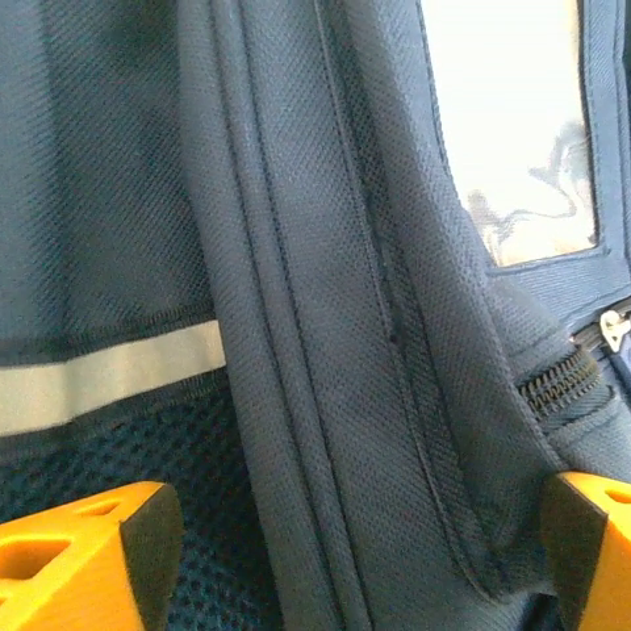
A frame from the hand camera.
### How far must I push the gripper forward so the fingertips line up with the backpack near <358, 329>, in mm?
approx. 11 millimetres

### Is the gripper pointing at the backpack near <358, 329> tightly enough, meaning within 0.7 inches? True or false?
false

